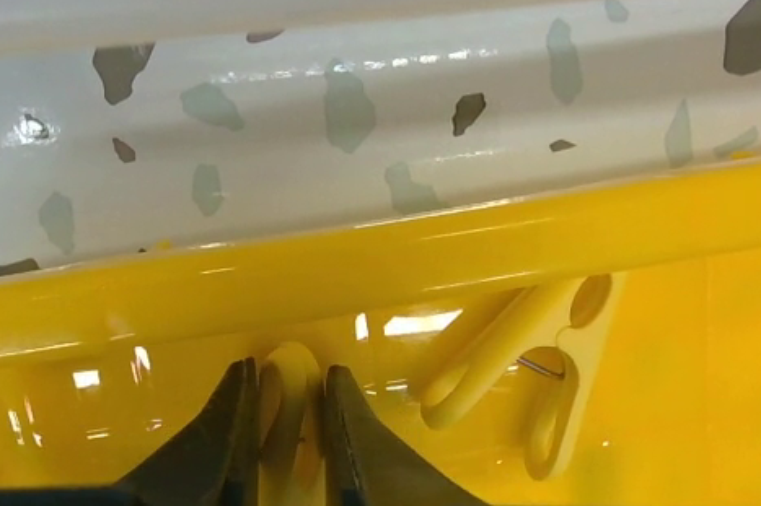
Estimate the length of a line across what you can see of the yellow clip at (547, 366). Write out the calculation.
True size ≈ 2.9 cm
Edge pixels: (469, 343), (594, 380)
Apparent size = √((594 − 469)² + (380 − 343)²) = 130 px
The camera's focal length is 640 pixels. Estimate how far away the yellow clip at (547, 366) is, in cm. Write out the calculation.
Distance from the camera = focal length × true size ÷ apparent size = 640 × 2.9 ÷ 130 = 14.3 cm
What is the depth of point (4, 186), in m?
0.14
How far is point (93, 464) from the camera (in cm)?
15.7
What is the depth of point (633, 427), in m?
0.16
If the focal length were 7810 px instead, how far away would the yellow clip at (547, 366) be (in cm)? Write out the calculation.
Distance from the camera = focal length × true size ÷ apparent size = 7810 × 2.9 ÷ 130 = 174.2 cm
